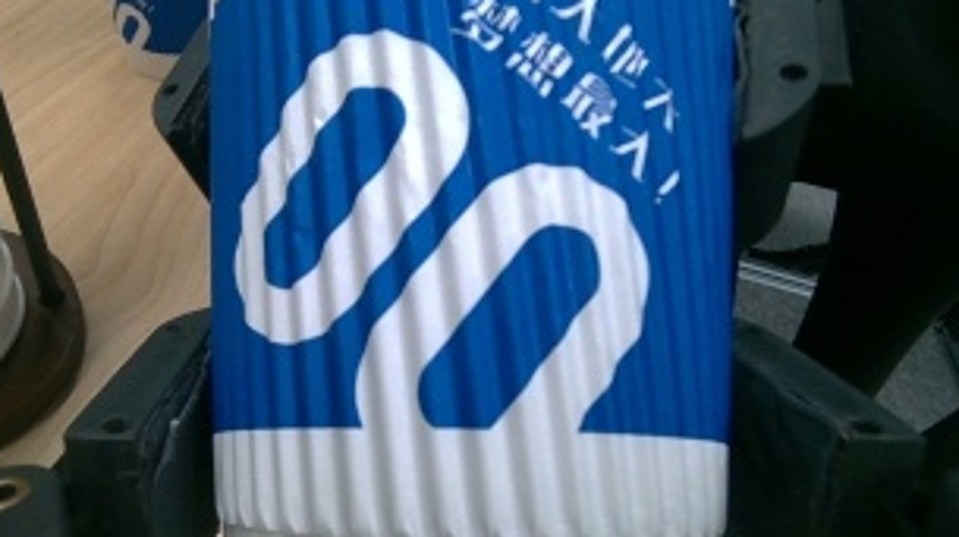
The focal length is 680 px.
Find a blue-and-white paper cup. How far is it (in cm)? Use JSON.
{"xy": [476, 83], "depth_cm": 5.9}
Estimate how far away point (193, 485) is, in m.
0.078
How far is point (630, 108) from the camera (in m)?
0.060
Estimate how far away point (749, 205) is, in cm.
8.9
